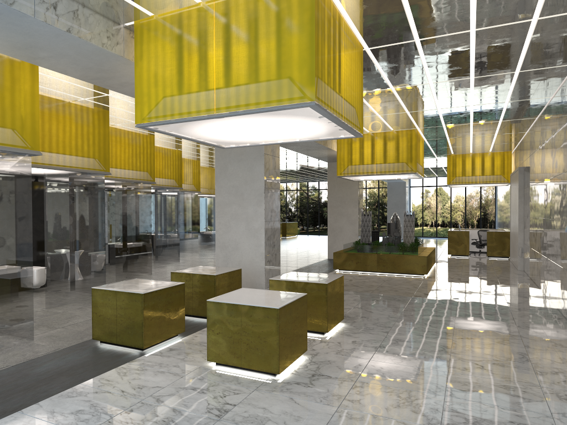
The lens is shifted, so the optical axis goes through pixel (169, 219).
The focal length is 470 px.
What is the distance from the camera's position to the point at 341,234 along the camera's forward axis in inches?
1023

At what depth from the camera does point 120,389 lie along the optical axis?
7110mm

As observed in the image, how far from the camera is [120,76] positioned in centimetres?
935

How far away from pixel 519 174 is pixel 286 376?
63.7 ft

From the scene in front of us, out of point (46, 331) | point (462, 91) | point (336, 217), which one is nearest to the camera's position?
point (46, 331)

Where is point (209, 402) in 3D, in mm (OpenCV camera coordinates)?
(562, 2555, 6598)

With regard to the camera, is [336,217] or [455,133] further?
[336,217]

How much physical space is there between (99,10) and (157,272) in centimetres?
1436

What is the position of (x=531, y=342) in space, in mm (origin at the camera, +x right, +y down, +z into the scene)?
(7310, 2472, 9524)

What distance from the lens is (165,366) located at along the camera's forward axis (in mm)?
8171

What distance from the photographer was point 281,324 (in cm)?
749

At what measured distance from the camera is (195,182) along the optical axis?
29440 mm

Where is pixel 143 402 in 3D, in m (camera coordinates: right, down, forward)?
(-0.37, 2.56, 6.63)

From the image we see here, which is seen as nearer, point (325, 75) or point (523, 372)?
point (325, 75)

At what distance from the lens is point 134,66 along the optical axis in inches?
343

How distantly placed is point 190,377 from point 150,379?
64 cm

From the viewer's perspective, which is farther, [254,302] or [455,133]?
[455,133]

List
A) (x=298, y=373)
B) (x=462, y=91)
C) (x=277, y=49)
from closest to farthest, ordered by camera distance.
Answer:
(x=277, y=49) < (x=298, y=373) < (x=462, y=91)

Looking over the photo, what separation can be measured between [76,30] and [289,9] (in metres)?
3.17

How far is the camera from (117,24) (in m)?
8.08

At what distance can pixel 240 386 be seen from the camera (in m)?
7.20

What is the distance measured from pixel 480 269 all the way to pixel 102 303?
1953cm

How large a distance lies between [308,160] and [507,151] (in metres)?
10.6
